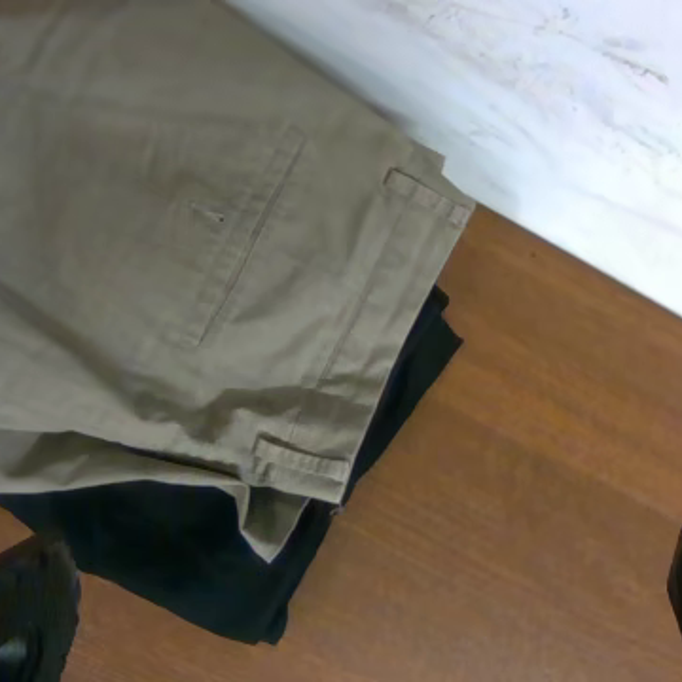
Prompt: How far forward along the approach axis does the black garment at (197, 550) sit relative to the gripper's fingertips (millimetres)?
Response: 180 mm or so.

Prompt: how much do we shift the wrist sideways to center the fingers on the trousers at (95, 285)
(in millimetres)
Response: About 148 mm left, I think.

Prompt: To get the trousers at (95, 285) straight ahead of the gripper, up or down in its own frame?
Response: Shift down.

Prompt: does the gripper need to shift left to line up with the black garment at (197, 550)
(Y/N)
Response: Y

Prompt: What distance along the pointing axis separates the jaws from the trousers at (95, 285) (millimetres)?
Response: 231 mm along the approach axis.

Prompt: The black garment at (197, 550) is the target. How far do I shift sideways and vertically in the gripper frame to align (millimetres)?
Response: It's 98 mm left and 176 mm down.

